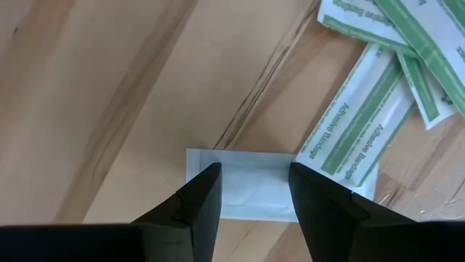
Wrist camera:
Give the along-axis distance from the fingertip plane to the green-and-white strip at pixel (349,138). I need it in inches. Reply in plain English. For the fingertips to be even with the green-and-white strip at pixel (349,138), the arm must advance 0.5 in.
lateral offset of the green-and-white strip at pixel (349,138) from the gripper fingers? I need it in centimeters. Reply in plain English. The lateral shift required before the jaws line up with the green-and-white strip at pixel (349,138) is 4.5 cm to the right.
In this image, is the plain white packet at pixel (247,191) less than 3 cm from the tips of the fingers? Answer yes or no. yes
